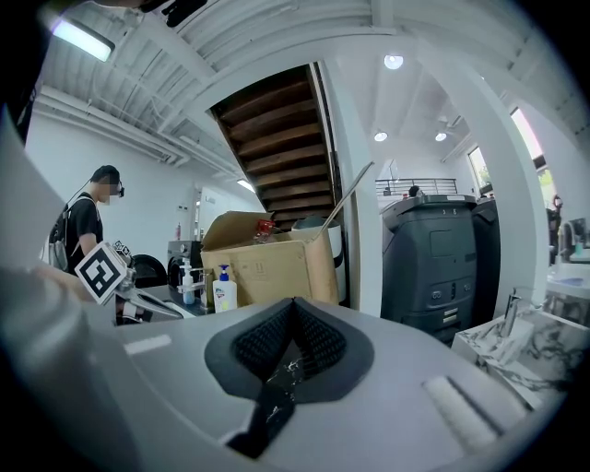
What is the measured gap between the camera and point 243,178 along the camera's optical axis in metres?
2.86

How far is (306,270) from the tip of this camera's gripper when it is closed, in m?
0.28

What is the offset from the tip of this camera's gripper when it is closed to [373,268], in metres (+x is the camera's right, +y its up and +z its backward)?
(0.333, -0.099, -0.426)

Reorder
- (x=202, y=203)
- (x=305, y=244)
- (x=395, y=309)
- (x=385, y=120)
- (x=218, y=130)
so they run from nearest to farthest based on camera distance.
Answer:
(x=305, y=244) < (x=395, y=309) < (x=218, y=130) < (x=202, y=203) < (x=385, y=120)

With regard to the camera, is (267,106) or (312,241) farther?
(267,106)

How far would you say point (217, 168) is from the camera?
2368 mm

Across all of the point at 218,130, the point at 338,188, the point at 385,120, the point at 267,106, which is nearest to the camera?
the point at 267,106

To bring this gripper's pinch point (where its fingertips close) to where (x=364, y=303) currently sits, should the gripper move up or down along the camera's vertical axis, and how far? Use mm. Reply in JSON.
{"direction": "down", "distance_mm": 253}

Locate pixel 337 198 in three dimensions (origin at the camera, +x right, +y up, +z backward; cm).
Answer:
(66.4, 54.2, -213.7)

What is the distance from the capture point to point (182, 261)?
0.94 metres

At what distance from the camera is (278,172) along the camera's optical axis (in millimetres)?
1987

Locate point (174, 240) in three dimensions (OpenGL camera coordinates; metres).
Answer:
(-2.133, -0.132, -1.997)

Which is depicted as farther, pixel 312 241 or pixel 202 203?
pixel 202 203

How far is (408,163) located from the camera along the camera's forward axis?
13.608 feet

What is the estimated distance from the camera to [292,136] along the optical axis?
146.8 cm

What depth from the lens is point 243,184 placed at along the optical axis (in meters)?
3.02

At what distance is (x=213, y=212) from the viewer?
8.984ft

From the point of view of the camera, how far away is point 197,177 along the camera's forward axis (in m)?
2.40

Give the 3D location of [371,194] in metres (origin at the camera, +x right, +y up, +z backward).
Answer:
(0.334, 0.170, -0.560)

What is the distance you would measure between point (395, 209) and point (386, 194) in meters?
5.21

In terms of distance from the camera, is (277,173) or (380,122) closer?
(277,173)

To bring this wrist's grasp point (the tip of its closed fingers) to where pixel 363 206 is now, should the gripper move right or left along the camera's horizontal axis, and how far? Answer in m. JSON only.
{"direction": "right", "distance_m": 0.301}

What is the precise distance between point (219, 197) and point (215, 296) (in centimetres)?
305.3

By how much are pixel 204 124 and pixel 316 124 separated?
4.690 feet

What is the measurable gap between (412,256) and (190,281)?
1.04 meters

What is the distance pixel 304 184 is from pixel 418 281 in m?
1.89

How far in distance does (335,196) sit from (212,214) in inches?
97.56
